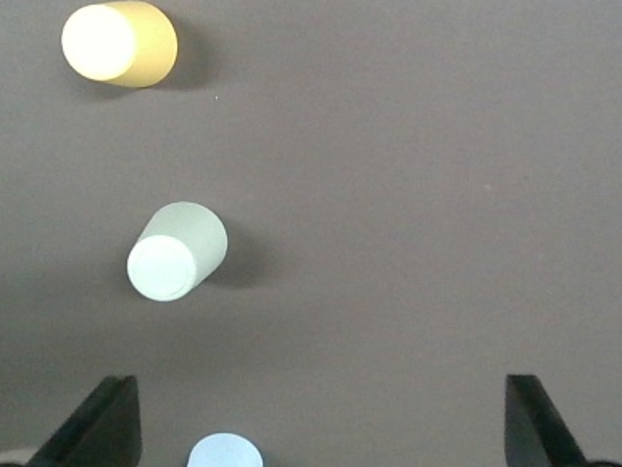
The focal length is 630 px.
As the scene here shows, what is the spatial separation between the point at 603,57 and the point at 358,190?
0.254m

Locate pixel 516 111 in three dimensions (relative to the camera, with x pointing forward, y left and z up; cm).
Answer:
(55.3, -18.8, 11.1)

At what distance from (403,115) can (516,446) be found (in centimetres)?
44.7

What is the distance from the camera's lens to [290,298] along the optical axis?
2.009ft

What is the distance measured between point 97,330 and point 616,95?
1.773 feet

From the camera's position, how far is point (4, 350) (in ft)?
2.096

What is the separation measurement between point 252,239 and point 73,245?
169mm

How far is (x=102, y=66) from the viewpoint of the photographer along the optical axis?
477 mm

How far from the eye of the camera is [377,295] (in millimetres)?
608

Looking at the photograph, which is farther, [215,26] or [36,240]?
[36,240]

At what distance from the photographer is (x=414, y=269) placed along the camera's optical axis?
1.965ft

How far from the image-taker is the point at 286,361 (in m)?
0.631

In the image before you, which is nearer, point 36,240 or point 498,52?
point 498,52

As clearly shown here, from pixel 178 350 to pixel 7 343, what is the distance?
167 mm

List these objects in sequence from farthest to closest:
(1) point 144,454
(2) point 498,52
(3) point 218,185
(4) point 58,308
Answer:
(1) point 144,454 → (4) point 58,308 → (3) point 218,185 → (2) point 498,52

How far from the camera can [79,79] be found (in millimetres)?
562

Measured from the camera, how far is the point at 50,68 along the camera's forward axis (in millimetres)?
561

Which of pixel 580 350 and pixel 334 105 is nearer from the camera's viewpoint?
pixel 334 105

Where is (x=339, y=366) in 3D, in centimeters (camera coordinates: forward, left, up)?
(63.0, -2.9, -13.0)

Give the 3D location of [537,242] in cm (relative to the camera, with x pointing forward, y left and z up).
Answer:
(58.6, -21.7, -0.8)

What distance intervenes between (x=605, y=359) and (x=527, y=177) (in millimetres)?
207

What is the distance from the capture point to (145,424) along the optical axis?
65.6 centimetres

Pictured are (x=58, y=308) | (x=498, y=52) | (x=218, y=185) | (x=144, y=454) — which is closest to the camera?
(x=498, y=52)
